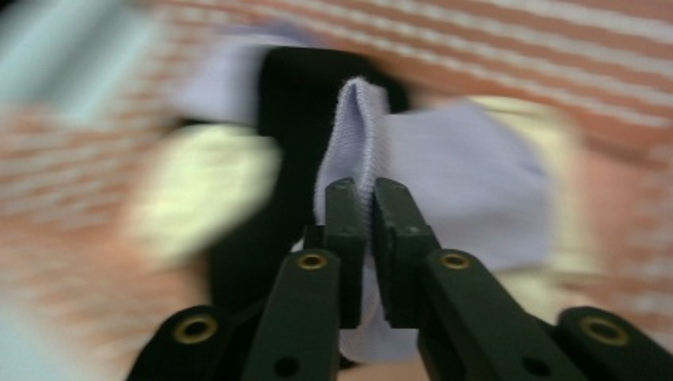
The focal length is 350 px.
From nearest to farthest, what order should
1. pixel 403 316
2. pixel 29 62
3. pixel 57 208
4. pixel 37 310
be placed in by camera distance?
pixel 403 316 < pixel 37 310 < pixel 57 208 < pixel 29 62

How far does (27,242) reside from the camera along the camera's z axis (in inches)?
9.05

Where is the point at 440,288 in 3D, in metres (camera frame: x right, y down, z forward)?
(0.020, 0.018, 0.065)

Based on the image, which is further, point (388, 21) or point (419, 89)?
point (419, 89)

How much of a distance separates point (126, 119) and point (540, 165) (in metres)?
0.265

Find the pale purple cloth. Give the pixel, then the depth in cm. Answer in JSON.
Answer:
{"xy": [469, 173], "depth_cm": 17.1}

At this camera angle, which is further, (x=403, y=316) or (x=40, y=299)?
(x=40, y=299)

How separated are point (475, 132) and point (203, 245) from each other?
6.07 inches

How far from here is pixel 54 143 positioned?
256mm

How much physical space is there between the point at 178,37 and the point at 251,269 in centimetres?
15.6

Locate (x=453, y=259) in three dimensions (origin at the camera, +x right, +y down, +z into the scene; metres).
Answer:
(0.025, 0.015, 0.073)

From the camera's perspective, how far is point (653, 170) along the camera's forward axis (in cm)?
17.3

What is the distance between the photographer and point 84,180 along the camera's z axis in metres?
0.238

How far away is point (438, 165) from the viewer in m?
0.173

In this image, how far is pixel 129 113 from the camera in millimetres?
243

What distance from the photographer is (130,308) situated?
7.84 inches

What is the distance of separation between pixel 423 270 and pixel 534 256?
4.75 inches

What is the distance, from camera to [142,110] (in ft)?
0.773
